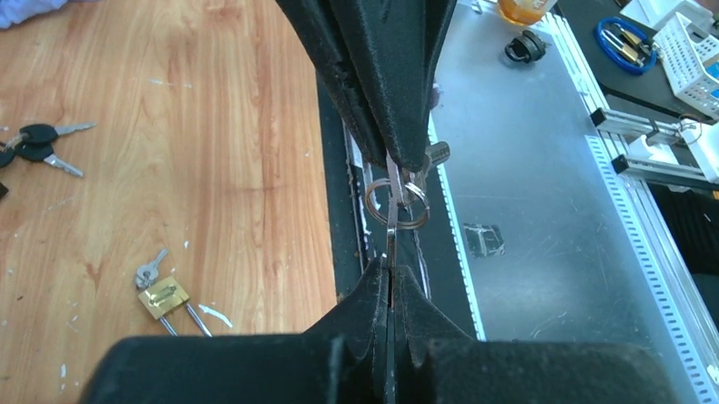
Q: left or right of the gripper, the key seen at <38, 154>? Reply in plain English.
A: Left, judging by the image.
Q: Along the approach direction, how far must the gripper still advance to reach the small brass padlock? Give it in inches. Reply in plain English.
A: The small brass padlock is 2.9 inches ahead.
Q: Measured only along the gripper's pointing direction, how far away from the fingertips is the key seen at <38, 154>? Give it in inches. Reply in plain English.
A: About 6.7 inches along the axis.
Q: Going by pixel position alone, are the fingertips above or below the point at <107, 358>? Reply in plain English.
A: The fingertips appear above the point at <107, 358> in the image.
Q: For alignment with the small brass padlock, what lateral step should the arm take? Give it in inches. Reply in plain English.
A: My estimate is 7.4 inches to the left.
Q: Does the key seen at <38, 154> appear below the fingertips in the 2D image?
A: No.
